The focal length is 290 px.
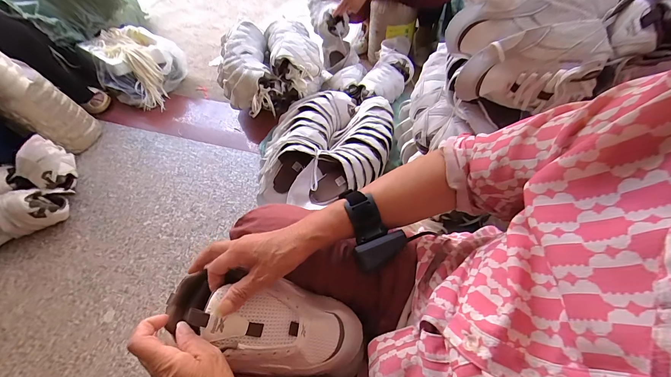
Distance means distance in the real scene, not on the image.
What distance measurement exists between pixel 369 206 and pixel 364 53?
1542 mm

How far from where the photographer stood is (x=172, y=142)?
3.830ft

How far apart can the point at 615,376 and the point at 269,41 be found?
135.4cm

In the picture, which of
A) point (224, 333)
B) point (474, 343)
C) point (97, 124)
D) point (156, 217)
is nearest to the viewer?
point (474, 343)

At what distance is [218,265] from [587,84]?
618 mm

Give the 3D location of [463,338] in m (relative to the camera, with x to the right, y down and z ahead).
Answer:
(0.100, 0.117, 0.223)

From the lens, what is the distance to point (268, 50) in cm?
126.5

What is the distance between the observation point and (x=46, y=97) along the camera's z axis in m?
0.993

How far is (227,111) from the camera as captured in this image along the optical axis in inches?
48.19

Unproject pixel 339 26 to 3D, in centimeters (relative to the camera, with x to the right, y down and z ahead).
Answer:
(1.8, -72.2, 127.2)

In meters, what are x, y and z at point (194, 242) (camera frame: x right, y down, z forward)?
(-0.447, 0.171, 0.911)

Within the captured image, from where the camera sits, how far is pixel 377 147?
0.911 m

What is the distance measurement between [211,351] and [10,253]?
3.744 ft

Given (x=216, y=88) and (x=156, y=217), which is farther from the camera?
(x=216, y=88)

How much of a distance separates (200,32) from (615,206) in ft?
6.981

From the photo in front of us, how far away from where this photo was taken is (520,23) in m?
0.471

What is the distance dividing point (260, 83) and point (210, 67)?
2.159 ft

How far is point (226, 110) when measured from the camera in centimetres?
122.8

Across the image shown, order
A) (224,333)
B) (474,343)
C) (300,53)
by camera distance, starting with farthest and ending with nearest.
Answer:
(300,53) → (224,333) → (474,343)

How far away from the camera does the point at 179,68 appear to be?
1380 millimetres

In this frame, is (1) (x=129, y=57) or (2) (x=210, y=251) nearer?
(2) (x=210, y=251)

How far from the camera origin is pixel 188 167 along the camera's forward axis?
1090mm

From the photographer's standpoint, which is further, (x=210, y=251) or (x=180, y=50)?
(x=180, y=50)
